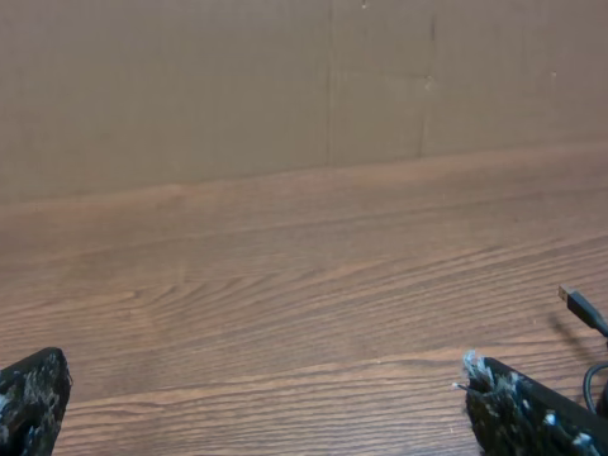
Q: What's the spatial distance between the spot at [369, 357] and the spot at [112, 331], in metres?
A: The distance of the spot at [369, 357] from the spot at [112, 331] is about 0.215 metres.
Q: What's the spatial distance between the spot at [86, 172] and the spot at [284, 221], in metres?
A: The distance of the spot at [86, 172] from the spot at [284, 221] is about 0.309 metres.
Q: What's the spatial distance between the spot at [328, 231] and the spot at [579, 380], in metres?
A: The distance of the spot at [328, 231] from the spot at [579, 380] is about 0.261 metres.
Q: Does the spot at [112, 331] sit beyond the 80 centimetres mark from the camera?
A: No
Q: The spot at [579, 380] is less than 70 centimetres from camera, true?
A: Yes
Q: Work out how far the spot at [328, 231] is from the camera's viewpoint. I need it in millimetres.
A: The spot at [328, 231] appears at a camera distance of 473 millimetres.
